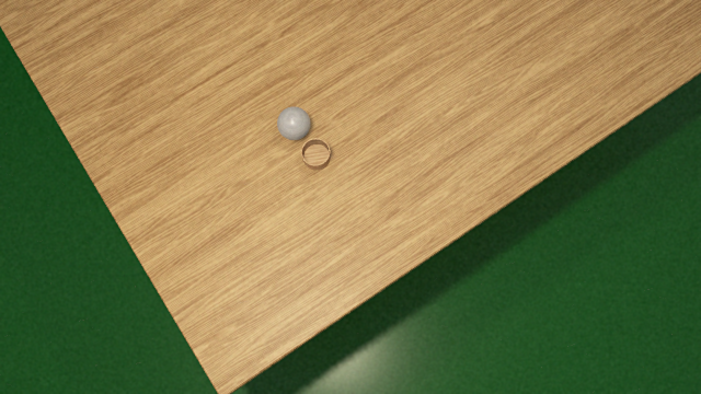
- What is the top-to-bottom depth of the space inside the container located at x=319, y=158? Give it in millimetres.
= 24
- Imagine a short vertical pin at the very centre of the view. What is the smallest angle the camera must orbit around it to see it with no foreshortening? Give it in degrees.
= 76
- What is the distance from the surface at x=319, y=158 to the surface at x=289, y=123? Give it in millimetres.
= 82
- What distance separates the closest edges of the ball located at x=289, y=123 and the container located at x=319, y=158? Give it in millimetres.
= 11
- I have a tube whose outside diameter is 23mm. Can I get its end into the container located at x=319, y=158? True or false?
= True.
